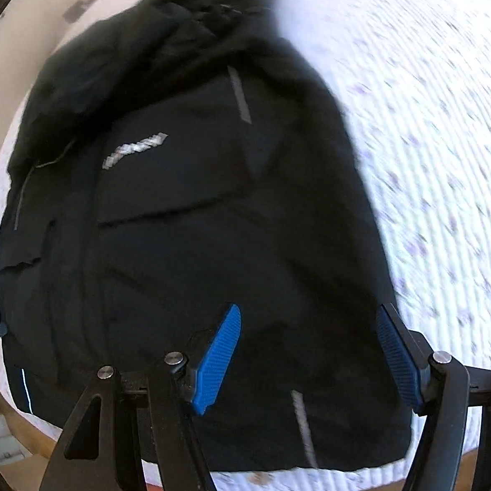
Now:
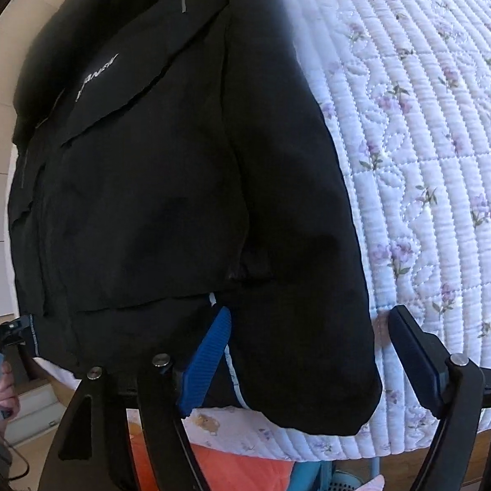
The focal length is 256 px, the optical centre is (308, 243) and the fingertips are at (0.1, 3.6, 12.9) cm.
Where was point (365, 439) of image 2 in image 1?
[389, 467]
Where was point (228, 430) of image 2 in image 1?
[280, 481]
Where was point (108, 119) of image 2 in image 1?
[165, 215]
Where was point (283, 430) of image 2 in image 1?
[329, 472]
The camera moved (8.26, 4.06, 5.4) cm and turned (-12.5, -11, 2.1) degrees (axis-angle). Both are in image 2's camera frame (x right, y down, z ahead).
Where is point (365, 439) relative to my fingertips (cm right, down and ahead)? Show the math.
In image 1: (389, 467)
Lens distortion: too large to triangulate
Depth ≈ 13.8 cm
Right of the camera ≈ 4.0 cm
Down from the camera ≈ 13.9 cm
From the fingertips = (right, down, depth) - fingertips = (4.0, 13.9, 13.8) - (0.1, 3.6, 12.9) = (3.9, 10.3, 0.9) cm
If I closed now, would that point be between the fingertips? no
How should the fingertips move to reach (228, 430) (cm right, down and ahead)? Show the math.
In image 1: (280, 481)
Lens distortion: too large to triangulate
Depth ≈ 15.6 cm
Right of the camera ≈ -6.4 cm
Down from the camera ≈ 15.0 cm
From the fingertips = (right, down, depth) - fingertips = (-6.4, 15.0, 15.6) - (0.1, 3.6, 12.9) = (-6.5, 11.4, 2.7) cm
If I closed now, would that point be between the fingertips? no
